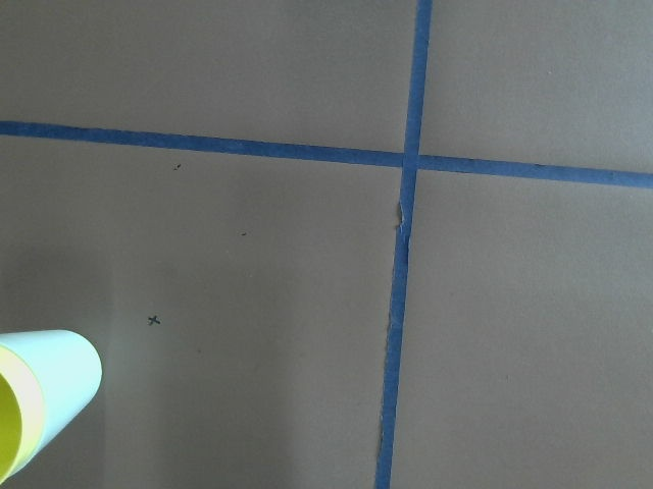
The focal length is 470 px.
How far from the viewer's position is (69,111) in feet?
1.061

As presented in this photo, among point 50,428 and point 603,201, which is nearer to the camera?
point 50,428

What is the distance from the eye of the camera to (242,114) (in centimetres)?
32.3

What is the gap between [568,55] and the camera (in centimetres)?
32.3

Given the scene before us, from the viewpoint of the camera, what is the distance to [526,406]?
32.2 cm

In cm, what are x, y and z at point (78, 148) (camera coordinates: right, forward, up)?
(-17.1, 32.3, 6.5)

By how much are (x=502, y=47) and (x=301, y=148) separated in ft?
0.505

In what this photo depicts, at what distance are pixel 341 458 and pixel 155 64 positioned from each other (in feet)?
0.979

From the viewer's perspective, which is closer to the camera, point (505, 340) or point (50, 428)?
point (50, 428)

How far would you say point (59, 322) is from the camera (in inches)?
12.69

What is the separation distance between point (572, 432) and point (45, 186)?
1.307ft

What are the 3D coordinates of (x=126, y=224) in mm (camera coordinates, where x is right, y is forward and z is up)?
(-138, 323, 13)

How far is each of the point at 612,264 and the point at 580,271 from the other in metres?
0.023

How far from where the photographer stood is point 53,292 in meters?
0.322

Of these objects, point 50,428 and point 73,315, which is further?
point 73,315

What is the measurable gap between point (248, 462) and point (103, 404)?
0.349ft

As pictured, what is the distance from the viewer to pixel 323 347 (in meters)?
0.322

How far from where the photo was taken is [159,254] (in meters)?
0.323

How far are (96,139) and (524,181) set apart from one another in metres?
0.295

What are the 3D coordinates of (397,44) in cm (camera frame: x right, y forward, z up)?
(4.8, 32.3, 13.6)

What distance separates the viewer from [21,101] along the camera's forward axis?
0.324 meters
